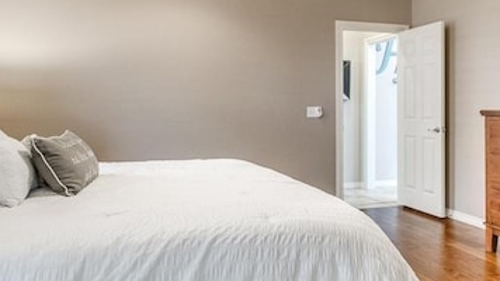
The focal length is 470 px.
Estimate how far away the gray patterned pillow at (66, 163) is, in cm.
187.0
